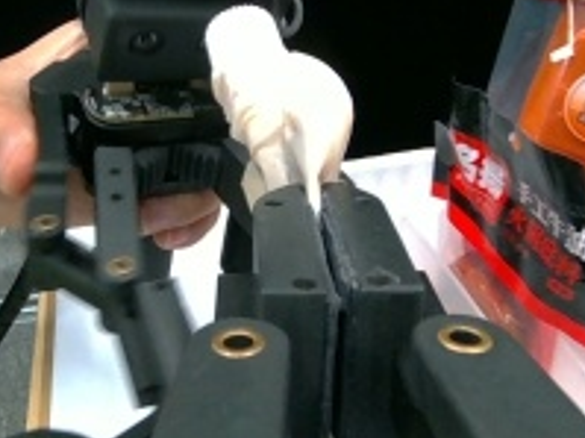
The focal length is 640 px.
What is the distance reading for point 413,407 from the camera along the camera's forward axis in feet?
0.244

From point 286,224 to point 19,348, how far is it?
1.318 metres

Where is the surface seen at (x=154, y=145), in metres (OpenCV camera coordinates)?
(-0.042, -0.022, 0.191)

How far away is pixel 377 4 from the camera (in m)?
1.060

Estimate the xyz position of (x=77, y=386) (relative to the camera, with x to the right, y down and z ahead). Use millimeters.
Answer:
(-112, 87, 330)

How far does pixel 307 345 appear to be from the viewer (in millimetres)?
77

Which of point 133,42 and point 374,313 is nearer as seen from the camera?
point 374,313

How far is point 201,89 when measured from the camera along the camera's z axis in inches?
7.99

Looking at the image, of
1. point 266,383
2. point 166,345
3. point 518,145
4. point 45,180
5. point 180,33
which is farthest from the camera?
point 518,145

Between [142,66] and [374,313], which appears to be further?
[142,66]

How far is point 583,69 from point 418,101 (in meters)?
0.911

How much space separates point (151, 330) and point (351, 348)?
6.9cm

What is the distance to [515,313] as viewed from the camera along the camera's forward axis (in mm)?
271

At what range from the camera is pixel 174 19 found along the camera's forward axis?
0.179 m

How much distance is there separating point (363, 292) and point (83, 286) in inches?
3.71

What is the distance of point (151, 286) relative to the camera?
5.72 inches

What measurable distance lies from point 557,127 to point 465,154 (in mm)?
57

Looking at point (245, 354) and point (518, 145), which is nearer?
point (245, 354)

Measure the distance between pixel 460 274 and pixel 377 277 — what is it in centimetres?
24.8

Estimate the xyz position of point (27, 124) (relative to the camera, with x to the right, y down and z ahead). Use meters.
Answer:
(-0.080, -0.028, 0.188)

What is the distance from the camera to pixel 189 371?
0.062 m

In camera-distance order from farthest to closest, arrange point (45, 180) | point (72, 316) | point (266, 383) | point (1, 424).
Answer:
point (1, 424) → point (72, 316) → point (45, 180) → point (266, 383)

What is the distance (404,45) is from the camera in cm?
111.9
